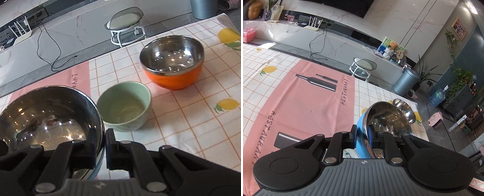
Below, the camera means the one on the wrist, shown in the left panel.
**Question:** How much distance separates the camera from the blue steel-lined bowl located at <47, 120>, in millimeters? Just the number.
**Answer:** 182

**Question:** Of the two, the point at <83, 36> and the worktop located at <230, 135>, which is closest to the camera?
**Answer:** worktop located at <230, 135>

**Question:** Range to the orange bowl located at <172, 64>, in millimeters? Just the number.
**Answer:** 366

